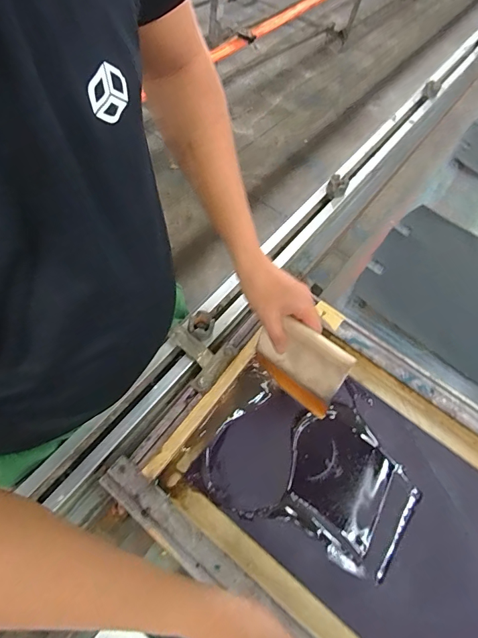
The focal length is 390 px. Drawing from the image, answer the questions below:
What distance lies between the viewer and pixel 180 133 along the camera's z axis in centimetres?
41.0

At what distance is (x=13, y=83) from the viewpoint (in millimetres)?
167

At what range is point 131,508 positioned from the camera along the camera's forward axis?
0.46 m

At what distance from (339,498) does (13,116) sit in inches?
20.83

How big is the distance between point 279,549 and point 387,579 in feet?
0.42

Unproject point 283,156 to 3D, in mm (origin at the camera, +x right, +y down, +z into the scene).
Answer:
(239, -884, 2077)

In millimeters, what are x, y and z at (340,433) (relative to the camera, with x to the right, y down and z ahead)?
(136, 154, 566)

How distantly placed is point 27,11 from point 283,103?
2313mm

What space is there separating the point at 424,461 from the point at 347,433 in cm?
10.4

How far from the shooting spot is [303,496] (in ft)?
1.70

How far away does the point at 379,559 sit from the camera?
1.650 ft

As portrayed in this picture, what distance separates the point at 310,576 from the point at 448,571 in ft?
0.55

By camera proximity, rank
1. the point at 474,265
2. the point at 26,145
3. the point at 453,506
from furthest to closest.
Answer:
the point at 474,265
the point at 453,506
the point at 26,145

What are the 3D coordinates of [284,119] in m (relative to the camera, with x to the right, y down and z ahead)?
(0.255, -1.133, 2.154)

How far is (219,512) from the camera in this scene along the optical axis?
0.49 meters

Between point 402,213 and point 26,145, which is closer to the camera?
point 26,145

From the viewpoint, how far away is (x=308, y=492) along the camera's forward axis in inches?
20.56

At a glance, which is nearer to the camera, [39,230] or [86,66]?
[86,66]

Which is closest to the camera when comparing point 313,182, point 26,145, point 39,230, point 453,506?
point 26,145

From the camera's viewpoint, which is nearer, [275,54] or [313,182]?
[313,182]

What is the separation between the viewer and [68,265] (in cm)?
24.7

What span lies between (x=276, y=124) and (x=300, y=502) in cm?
206.8

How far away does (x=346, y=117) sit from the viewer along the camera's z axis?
238.0 centimetres
